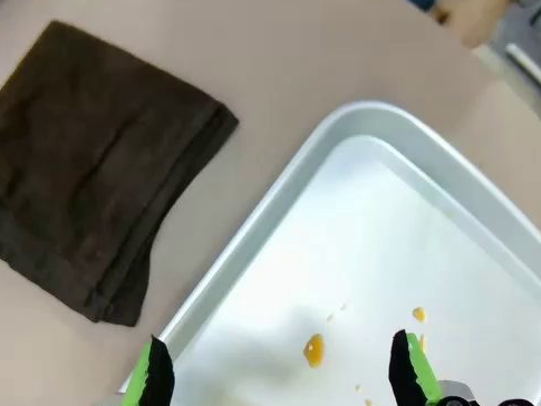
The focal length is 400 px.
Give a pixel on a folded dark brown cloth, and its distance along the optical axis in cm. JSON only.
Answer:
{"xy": [76, 163], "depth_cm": 23.3}

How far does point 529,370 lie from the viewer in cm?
25.6

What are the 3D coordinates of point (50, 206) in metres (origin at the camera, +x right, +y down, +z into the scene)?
(-0.134, 0.001, 0.223)

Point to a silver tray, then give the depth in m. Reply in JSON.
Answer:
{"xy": [276, 184], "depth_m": 0.232}

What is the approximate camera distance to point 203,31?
0.28 meters

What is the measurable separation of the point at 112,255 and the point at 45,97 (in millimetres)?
121

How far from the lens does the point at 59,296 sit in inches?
8.57

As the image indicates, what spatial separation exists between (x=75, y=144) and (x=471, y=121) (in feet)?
0.95

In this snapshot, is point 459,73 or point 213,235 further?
point 459,73

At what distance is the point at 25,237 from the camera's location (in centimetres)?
21.8

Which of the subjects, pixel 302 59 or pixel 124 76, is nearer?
pixel 124 76

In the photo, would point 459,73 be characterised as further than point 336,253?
Yes

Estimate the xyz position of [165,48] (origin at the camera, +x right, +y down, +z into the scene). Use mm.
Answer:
(-74, -111, 270)

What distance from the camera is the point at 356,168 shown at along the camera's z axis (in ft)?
0.88

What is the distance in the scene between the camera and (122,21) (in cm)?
27.0

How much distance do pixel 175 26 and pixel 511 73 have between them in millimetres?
1277

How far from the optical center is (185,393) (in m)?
0.22

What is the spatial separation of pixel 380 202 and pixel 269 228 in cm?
7.9

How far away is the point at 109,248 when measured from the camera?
222 mm
